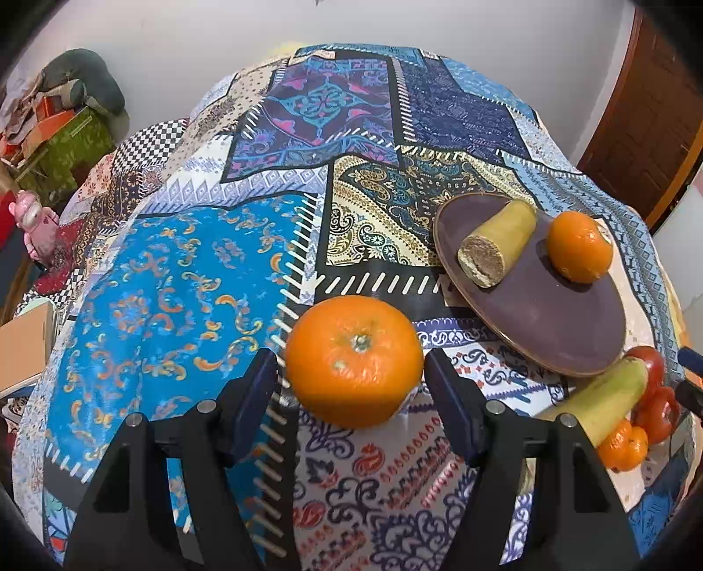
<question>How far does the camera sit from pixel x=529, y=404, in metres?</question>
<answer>0.120 m or so.</answer>
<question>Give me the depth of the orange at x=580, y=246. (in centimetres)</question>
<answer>15.3 cm, roughly.</answer>
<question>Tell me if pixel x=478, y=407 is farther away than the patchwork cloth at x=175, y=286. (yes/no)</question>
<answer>no</answer>
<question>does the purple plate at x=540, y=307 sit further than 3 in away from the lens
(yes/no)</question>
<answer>yes</answer>
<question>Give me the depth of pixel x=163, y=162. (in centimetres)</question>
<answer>49.3 cm, roughly.</answer>
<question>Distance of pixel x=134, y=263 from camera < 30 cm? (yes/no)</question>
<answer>yes</answer>
